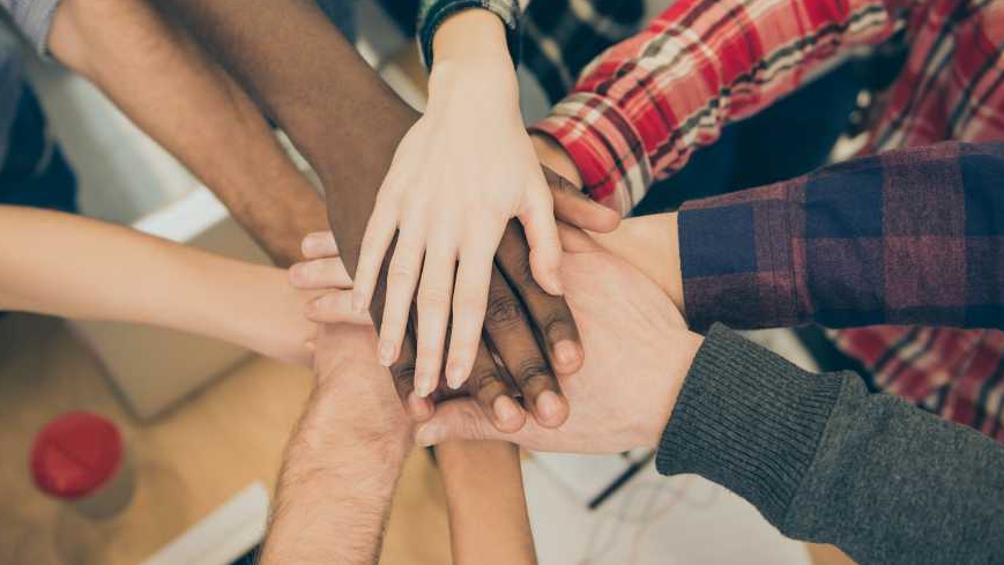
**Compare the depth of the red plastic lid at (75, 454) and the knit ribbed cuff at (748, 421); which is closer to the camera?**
The closer one is the knit ribbed cuff.

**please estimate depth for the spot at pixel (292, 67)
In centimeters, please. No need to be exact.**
Somewhere near 83 cm.

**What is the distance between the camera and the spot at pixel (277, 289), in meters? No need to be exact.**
0.88 m.

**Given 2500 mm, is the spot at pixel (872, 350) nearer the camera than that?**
Yes.

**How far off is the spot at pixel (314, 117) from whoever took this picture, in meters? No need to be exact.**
The camera is 0.82 m from the spot at pixel (314, 117).

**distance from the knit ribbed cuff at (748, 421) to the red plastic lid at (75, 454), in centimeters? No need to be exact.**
About 51 cm apart.

